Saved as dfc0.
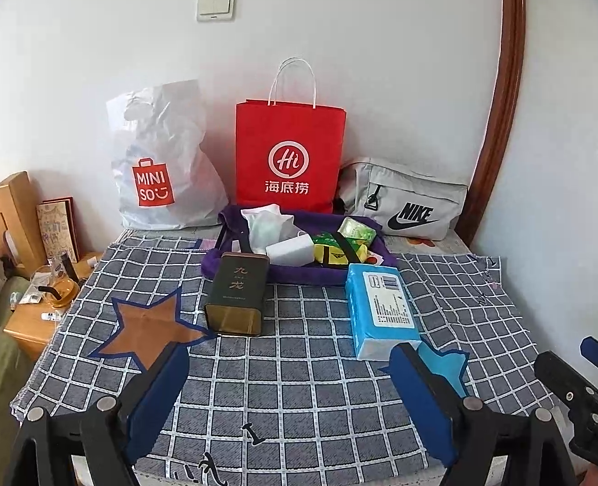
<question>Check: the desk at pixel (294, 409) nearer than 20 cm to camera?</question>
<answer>no</answer>
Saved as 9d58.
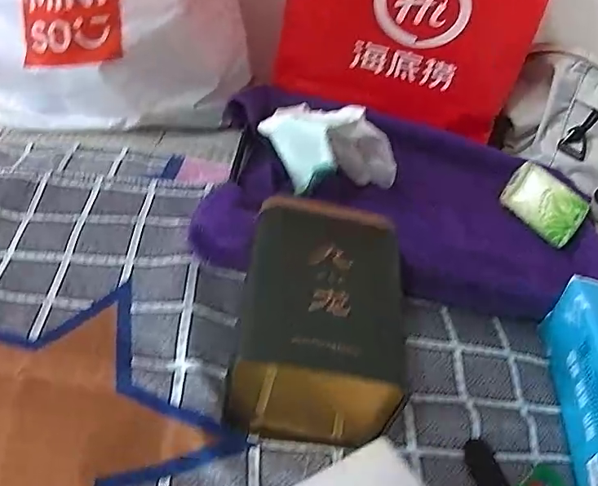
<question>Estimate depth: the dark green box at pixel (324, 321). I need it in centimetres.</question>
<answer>about 21.8 cm</answer>
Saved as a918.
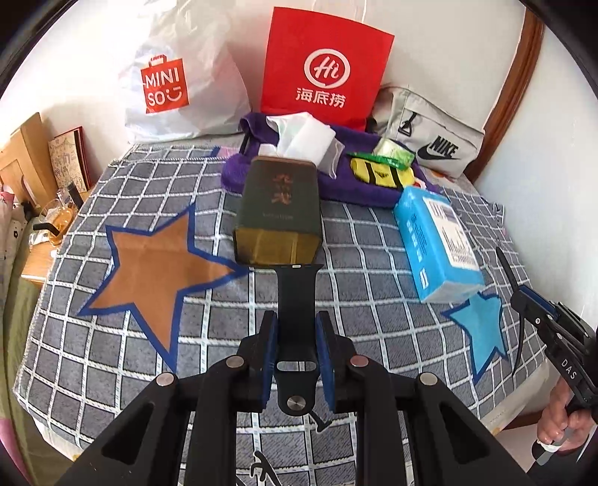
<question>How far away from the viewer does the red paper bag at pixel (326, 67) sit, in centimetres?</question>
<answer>about 30.8 cm</answer>
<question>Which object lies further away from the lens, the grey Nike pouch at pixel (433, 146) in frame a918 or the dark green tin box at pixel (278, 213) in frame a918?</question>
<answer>the grey Nike pouch</answer>
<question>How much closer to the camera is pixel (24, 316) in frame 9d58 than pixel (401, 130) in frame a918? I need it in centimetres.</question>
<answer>15.4 cm</answer>
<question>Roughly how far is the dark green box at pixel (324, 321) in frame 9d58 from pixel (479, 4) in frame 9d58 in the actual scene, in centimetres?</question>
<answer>about 34.9 cm</answer>
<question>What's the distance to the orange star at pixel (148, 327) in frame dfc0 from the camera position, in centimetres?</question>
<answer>about 36.5 cm</answer>
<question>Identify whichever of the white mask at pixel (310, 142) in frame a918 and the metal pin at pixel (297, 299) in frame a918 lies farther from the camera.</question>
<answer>the white mask</answer>
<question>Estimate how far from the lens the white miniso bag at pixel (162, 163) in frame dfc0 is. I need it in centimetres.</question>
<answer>about 47.0 cm</answer>
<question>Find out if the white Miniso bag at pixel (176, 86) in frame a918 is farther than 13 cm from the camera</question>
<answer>yes</answer>
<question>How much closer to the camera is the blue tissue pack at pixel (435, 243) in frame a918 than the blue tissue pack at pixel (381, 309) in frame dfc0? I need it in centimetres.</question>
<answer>15.1 cm</answer>
